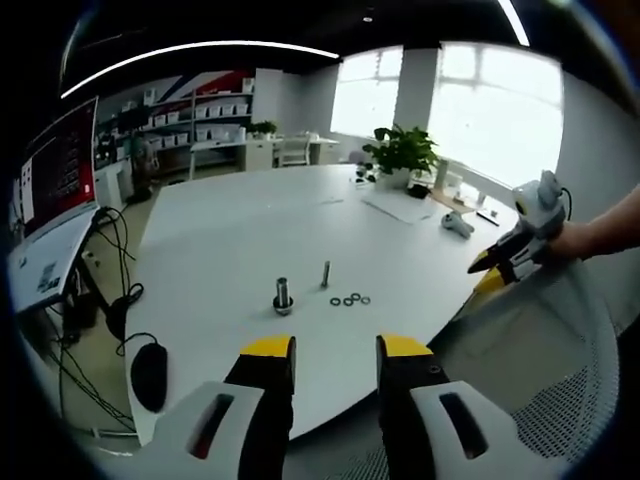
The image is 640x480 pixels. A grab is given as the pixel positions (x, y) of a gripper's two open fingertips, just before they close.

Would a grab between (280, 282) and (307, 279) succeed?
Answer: No

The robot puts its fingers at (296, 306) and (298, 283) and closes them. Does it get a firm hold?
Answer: No

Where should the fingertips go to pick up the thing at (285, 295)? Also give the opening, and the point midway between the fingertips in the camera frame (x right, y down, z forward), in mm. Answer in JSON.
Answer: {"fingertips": [[266, 290], [299, 297]], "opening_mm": 59, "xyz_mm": [-85, 86, 338]}

